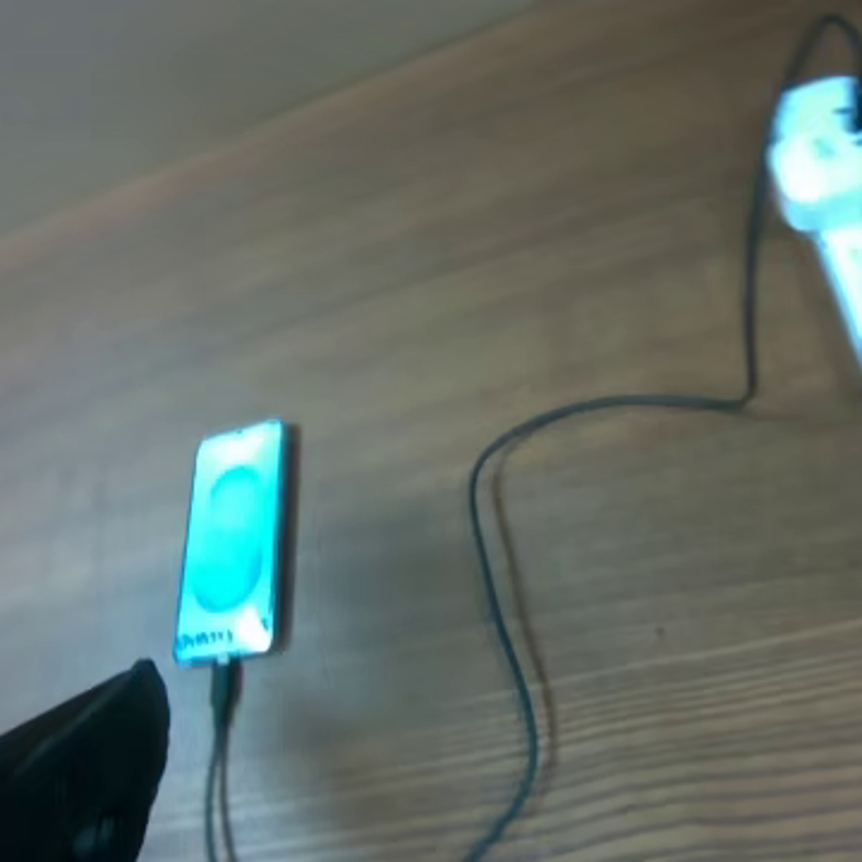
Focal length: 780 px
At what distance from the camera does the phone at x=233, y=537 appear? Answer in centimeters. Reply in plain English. The camera is separated from the phone at x=233, y=537 by 46.8 cm.
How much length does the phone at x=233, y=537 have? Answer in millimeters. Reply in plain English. The longest side of the phone at x=233, y=537 is approximately 146 mm.
